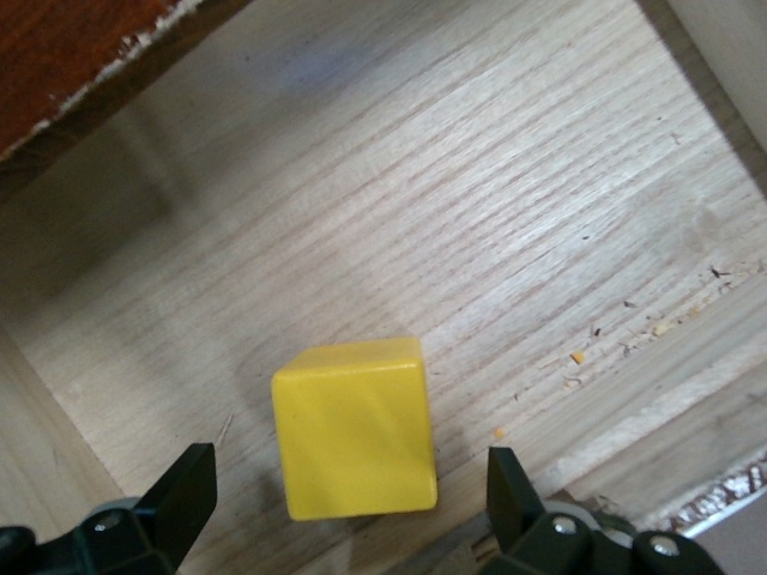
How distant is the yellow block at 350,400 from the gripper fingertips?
31 mm.
